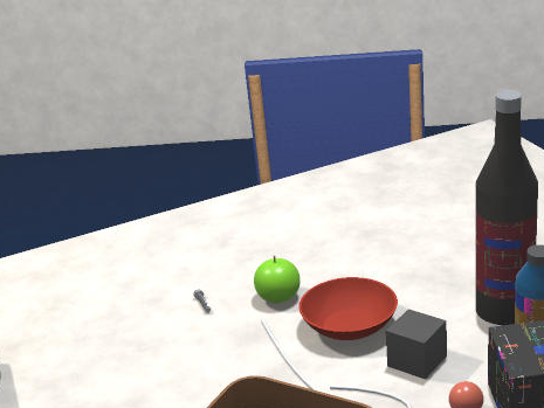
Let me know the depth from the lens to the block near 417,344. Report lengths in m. 1.24 m
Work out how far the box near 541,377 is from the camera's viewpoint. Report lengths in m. 1.11 m
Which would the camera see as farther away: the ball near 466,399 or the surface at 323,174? The surface at 323,174
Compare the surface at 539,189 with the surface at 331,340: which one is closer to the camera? The surface at 331,340
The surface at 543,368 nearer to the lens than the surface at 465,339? Yes
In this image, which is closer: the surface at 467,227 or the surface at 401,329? The surface at 401,329
